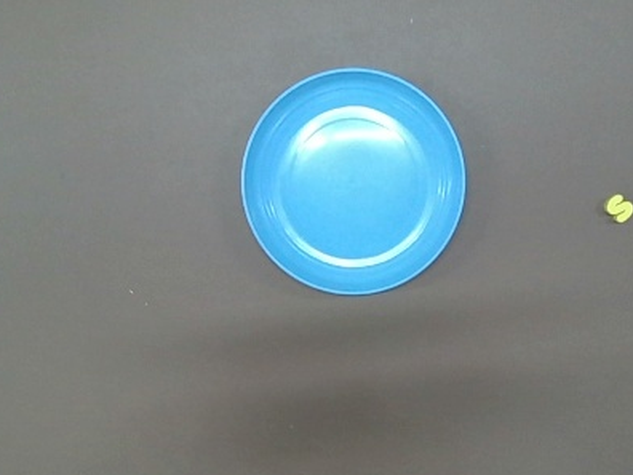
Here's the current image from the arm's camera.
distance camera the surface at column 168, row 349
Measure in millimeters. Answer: About 600 millimeters
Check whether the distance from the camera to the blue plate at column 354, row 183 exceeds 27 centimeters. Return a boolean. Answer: True
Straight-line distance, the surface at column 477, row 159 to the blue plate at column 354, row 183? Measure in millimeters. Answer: About 114 millimeters
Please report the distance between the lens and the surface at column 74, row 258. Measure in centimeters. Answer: About 59.8 centimeters
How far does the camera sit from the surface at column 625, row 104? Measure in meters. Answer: About 0.550 meters
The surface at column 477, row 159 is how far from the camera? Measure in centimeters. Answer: About 56.4 centimeters
